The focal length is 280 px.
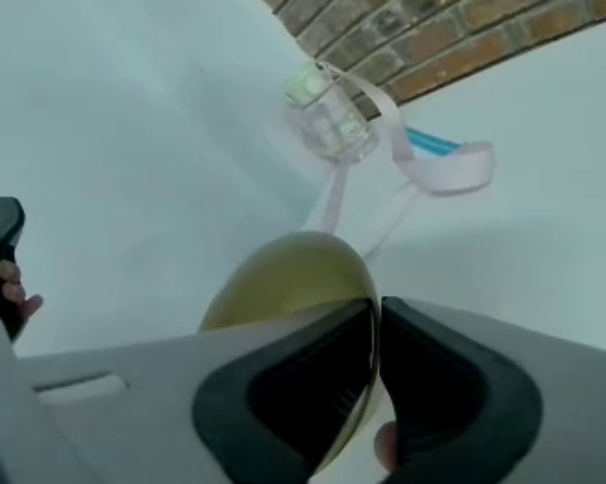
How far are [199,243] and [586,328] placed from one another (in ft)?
1.959

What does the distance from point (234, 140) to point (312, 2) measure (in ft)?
0.978

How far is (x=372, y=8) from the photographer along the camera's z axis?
1.103ft

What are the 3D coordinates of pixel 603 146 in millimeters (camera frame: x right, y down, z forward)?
(241, -63, 133)

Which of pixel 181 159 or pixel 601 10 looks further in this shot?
pixel 181 159

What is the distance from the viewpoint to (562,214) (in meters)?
0.149

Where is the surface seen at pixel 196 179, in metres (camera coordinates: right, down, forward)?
(-0.219, -0.118, 0.563)

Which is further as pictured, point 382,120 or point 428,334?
point 382,120

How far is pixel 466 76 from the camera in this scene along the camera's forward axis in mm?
351

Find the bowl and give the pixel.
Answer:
[277,284]

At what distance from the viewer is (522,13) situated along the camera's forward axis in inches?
8.59

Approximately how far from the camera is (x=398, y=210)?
297mm

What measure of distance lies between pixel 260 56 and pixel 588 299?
1.857 feet

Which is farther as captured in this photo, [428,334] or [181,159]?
[181,159]

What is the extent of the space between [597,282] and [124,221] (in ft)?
2.137

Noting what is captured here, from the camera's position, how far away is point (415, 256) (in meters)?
0.248

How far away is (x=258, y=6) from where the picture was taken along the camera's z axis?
0.427 m

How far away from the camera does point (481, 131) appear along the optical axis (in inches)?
10.28
